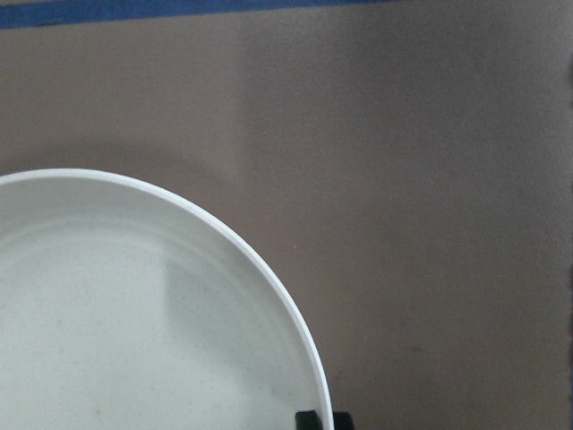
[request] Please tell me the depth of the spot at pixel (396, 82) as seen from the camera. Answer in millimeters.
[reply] Depth: 159 millimeters.
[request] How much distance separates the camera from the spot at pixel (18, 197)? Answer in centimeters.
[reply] About 15.0 centimeters.
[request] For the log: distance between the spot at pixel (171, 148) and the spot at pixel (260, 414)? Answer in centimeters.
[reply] About 11.2 centimeters.
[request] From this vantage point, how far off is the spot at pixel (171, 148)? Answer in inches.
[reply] About 6.7 inches from the camera.
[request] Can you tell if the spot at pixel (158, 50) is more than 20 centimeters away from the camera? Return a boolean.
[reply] false
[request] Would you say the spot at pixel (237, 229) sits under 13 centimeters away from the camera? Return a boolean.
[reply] false
